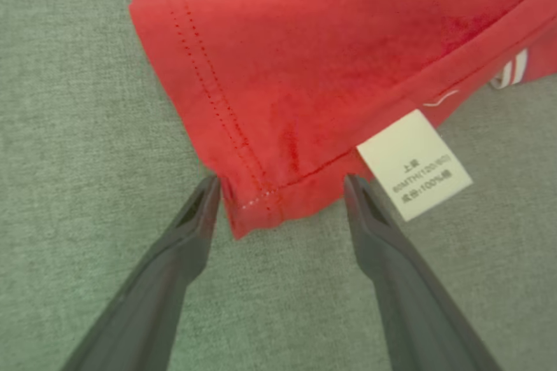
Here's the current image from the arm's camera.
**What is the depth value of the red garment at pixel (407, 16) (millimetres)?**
131 mm

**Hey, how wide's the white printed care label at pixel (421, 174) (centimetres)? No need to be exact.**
3 cm

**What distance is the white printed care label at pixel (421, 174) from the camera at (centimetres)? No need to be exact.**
11 cm

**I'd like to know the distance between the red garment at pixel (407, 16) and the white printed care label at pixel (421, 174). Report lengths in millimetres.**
71 mm

